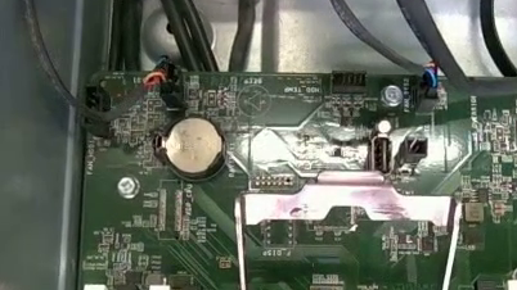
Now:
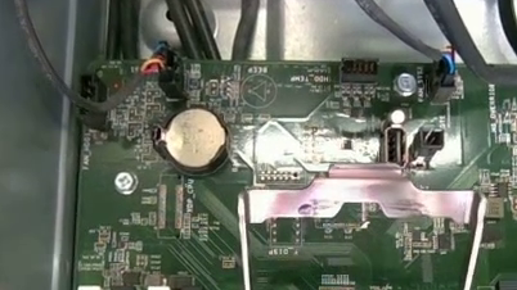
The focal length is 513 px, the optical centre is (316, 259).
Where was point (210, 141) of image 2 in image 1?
[208, 149]
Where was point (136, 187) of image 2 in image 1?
[138, 192]
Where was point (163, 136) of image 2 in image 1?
[164, 144]
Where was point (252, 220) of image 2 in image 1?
[248, 222]
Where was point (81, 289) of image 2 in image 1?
[86, 287]
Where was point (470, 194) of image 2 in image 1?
[448, 199]
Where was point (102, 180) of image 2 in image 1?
[105, 184]
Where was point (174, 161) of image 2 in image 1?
[173, 167]
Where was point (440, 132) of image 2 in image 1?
[424, 141]
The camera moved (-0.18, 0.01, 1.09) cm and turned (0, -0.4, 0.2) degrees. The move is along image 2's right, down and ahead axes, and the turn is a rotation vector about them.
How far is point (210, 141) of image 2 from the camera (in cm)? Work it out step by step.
In image 1: (208, 149)
Lens distortion: small
With the camera's turn undone = (208, 149) rotated by (0, 0.4, -0.2) degrees = (211, 150)
Disparity in y = 150 - 141 = 9 px, too small to triangulate
Estimated depth ≈ 16.7 cm
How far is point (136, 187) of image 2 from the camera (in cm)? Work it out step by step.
In image 1: (138, 192)
Lens distortion: small
With the camera's turn undone = (138, 192) rotated by (0, 0.4, -0.2) degrees = (142, 193)
Disparity in x = 142 - 136 = 6 px, too small to triangulate
Estimated depth ≈ 17.1 cm
